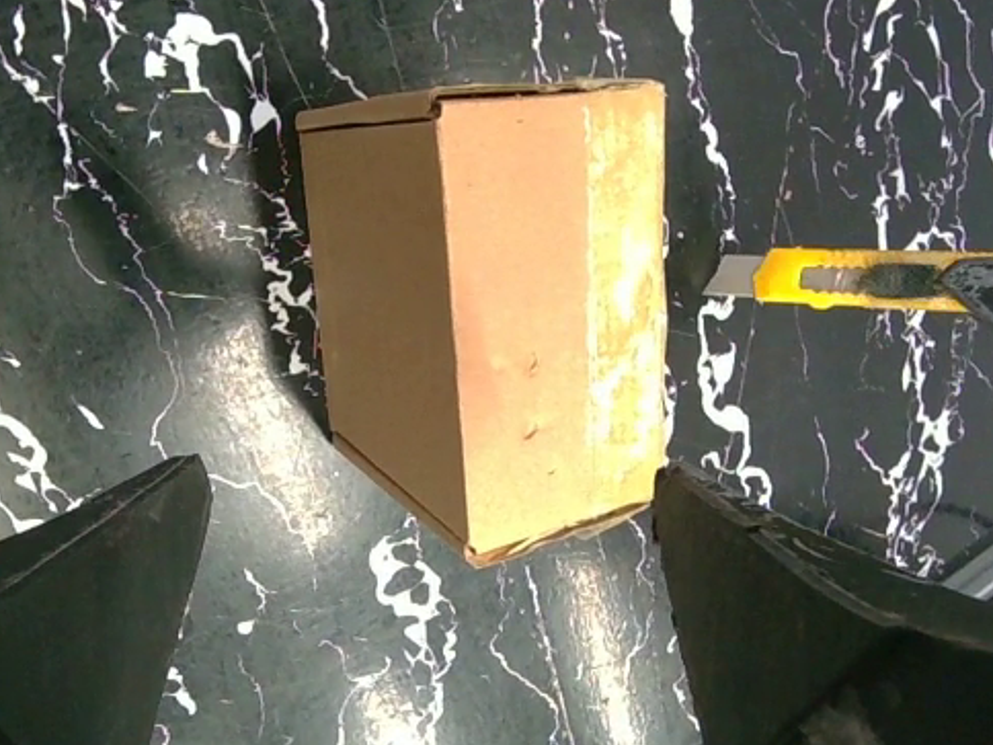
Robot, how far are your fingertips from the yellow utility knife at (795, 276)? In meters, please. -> 0.233 m
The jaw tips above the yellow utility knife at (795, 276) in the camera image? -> No
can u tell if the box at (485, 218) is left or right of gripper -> Right
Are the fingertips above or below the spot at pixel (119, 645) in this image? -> Above
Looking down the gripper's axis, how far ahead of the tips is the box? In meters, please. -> 0.058 m
